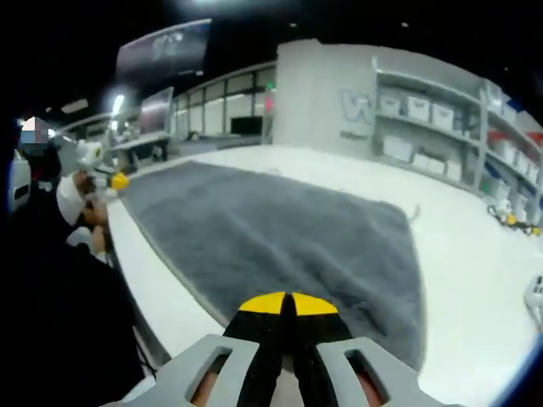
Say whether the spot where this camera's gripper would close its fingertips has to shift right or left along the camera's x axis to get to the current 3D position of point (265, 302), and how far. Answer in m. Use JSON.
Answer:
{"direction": "left", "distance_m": 0.021}

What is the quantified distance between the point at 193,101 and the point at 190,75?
5075 millimetres

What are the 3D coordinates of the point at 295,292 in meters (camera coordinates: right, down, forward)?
(0.011, 0.066, 0.136)

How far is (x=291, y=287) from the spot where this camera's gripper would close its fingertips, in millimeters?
16

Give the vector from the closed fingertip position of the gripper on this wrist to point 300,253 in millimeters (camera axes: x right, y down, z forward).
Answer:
(8, -11, 57)

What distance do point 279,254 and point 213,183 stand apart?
0.29 m

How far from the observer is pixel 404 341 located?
0.264 ft

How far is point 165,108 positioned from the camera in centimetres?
62.9

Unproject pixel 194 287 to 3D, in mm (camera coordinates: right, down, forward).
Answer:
(-76, 67, 134)

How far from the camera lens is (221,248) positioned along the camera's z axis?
0.18 metres

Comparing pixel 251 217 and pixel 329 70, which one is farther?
pixel 329 70

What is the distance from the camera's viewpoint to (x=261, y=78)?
3.19m

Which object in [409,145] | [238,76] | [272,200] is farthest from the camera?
[238,76]

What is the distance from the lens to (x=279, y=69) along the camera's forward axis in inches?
93.60

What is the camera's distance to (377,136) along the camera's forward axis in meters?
2.12

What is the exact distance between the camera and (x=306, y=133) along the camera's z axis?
273.0 centimetres

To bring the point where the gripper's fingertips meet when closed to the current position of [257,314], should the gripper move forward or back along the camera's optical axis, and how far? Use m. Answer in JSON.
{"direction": "back", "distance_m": 0.048}

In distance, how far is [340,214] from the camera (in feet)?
0.90

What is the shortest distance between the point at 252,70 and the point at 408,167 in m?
3.76

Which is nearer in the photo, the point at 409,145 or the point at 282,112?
the point at 409,145

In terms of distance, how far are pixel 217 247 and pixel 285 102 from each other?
9.982ft

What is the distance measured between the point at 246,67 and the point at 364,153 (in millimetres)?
3234

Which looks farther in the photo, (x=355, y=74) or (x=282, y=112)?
(x=282, y=112)

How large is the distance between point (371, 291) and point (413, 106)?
7.288ft

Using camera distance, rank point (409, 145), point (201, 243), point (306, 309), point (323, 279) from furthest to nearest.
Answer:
point (409, 145) > point (201, 243) > point (323, 279) > point (306, 309)

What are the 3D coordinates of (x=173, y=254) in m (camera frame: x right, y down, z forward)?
(-0.117, 0.047, 0.165)

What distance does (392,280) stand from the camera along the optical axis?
143 mm
